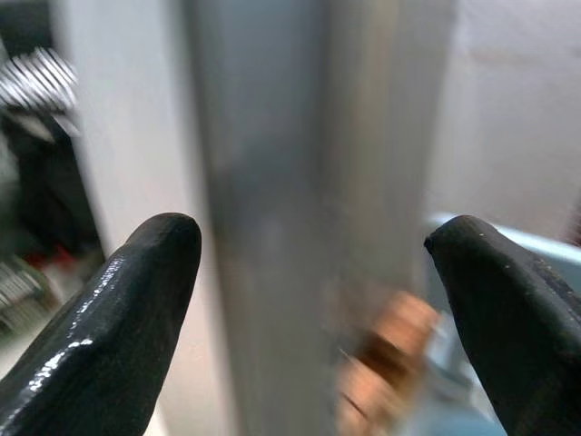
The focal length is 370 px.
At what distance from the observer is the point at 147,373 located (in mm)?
66

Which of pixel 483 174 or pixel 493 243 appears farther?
pixel 483 174

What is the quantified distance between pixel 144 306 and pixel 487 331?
0.069 m

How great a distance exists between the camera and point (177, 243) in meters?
0.083

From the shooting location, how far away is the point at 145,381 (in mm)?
66

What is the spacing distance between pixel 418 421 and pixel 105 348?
932 millimetres

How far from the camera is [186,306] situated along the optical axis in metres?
0.091

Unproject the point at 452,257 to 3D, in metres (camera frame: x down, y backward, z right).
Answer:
(0.011, -0.091, 0.040)

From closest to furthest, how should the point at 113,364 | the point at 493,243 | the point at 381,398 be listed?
1. the point at 113,364
2. the point at 493,243
3. the point at 381,398

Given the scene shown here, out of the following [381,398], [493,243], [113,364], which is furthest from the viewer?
[381,398]

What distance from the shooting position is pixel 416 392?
81.6 centimetres

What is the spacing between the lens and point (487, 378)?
0.078 m

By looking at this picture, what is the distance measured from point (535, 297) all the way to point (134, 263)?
0.072 metres

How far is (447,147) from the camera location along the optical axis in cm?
90.7

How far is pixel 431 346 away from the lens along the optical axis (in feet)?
2.592

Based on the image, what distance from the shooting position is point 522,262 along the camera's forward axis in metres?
0.071

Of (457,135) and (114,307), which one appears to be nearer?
(114,307)

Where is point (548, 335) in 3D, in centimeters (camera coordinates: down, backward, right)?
(2.0, -6.0, 4.2)

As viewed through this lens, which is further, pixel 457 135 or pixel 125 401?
pixel 457 135

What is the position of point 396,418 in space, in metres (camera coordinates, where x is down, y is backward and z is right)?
(0.493, -0.882, 0.255)

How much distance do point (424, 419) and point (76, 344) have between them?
0.926m

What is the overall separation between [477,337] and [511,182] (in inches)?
35.96

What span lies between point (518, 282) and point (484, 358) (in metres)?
0.021
